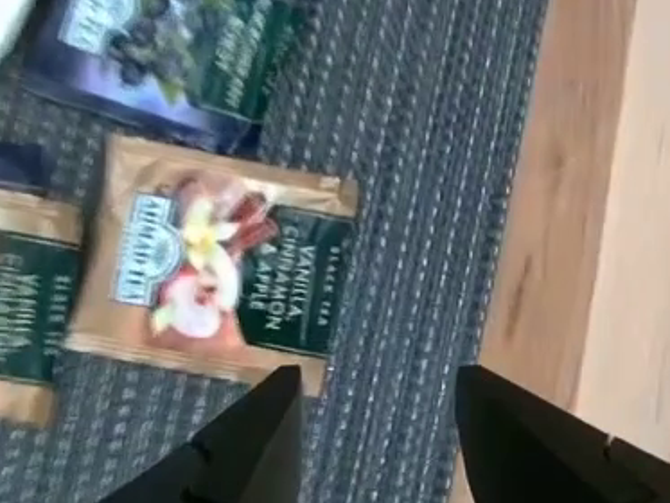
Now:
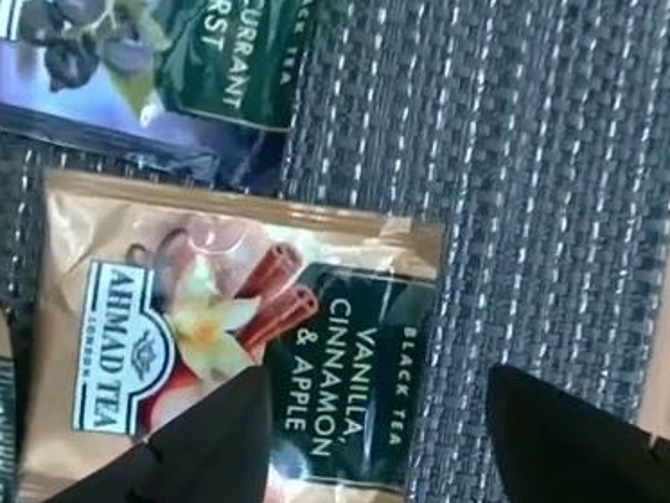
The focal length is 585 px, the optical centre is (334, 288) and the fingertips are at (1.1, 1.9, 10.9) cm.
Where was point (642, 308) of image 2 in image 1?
[488, 254]
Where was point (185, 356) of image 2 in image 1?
[190, 256]
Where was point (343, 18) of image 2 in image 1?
[304, 58]
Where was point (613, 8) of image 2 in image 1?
[474, 67]
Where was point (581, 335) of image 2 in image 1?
[447, 268]
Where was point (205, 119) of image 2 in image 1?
[213, 112]
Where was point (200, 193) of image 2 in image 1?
[206, 156]
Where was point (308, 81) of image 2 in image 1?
[279, 95]
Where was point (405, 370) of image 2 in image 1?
[331, 275]
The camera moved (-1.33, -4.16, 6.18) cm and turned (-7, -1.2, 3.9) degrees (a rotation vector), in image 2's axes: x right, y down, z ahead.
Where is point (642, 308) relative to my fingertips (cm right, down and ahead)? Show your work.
Same point in image 1: (488, 254)
Lens distortion: small
Corrected for the turn = (488, 254) rotated by (7, 1.2, -3.9) degrees = (499, 170)
Disparity in x = 499 - 642 = -143 px
Pixels from centre = 499 - 334 = 165 px
Depth = (focal length · move right - pixels from centre · move ahead) / disparity = (585 · (-1.33) - 165 · 6.18) / (-143) = (-778.05 - 1019.7) / (-143) = -1797.75 / (-143) = 12.6 cm
Right of the camera = (x - centre x) · depth / focal length = (642 - 334) · 12.6 / 585 = 6.6 cm
Down from the camera = (y - centre y) · depth / focal length = (308 - 288) · 12.6 / 585 = 0.4 cm
Offset = (right, down, depth) - fingertips = (6.6, 0.4, 12.6) - (1.1, 1.9, 10.9) = (5.5, -1.5, 1.7) cm
Between the fingers? no
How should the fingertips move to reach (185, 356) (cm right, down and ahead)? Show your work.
Same point in image 1: (190, 256)
Lens distortion: small
Corrected for the turn = (190, 256) rotated by (7, 1.2, -3.9) degrees = (197, 193)
Disparity in y = 193 - 356 = -163 px
Pixels from centre = 193 - 288 = -95 px
Depth = (focal length · move down - pixels from centre · move ahead) / disparity = (585 · (-4.16) - (-95) · 6.18) / (-163) = (-2433.6 - (-587.1)) / (-163) = -1846.5 / (-163) = 11.3 cm
Right of the camera = (x - centre x) · depth / focal length = (185 - 334) · 11.3 / 585 = -2.9 cm
Down from the camera = (y - centre y) · depth / focal length = (356 - 288) · 11.3 / 585 = 1.3 cm
Offset = (right, down, depth) - fingertips = (-2.9, 1.3, 11.3) - (1.1, 1.9, 10.9) = (-4.0, -0.6, 0.4) cm
Between the fingers? maybe
